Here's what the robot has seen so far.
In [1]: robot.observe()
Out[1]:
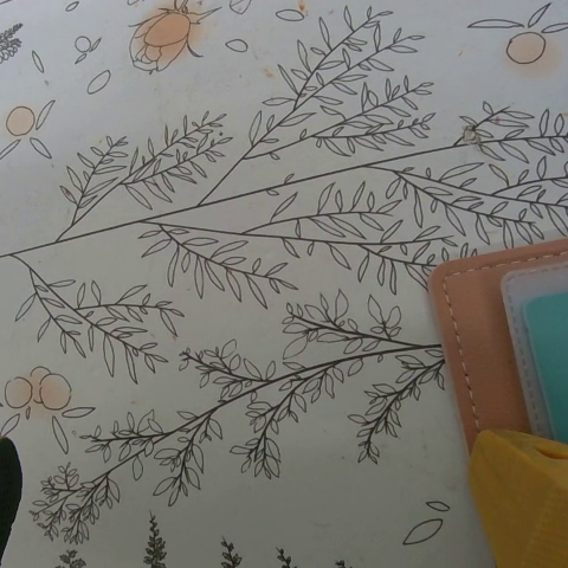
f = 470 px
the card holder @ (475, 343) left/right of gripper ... right
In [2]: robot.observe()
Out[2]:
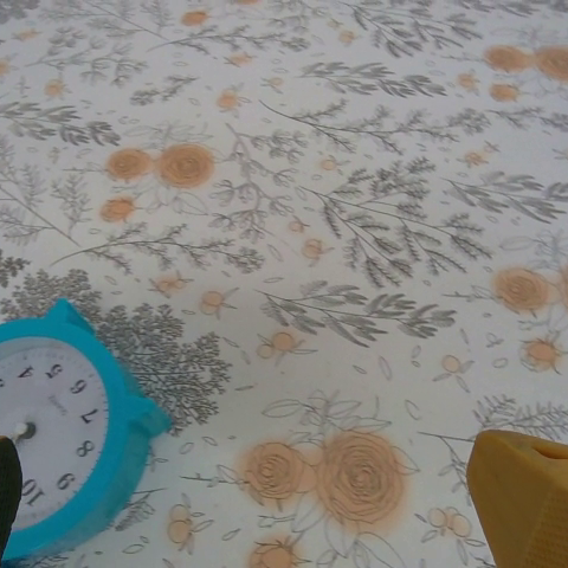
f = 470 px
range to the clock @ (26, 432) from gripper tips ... 16 cm
